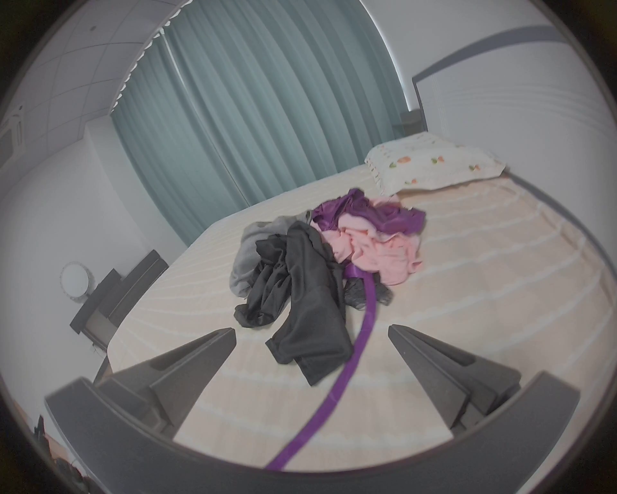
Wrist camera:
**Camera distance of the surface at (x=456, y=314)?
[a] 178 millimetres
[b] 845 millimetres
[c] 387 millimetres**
[a] 178 millimetres

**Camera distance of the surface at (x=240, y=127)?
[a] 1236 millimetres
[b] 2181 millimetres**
[a] 1236 millimetres

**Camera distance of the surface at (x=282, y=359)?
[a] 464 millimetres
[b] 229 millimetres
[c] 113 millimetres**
[b] 229 millimetres

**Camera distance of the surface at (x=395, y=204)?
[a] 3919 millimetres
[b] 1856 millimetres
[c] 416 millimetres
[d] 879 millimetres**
[c] 416 millimetres

